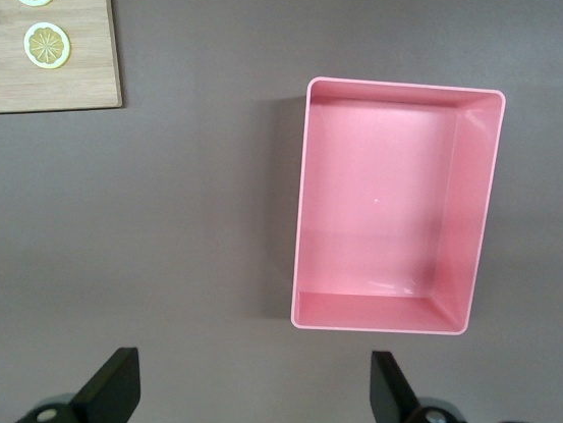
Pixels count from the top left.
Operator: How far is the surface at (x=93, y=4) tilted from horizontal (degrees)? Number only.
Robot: 2
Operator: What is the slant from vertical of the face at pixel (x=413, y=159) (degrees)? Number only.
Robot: 89
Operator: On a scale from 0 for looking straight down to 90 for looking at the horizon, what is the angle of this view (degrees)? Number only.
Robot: 11
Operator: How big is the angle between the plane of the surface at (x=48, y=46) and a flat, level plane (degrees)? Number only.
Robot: 0
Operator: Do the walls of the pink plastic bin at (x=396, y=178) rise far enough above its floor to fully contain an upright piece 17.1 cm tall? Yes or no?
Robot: no
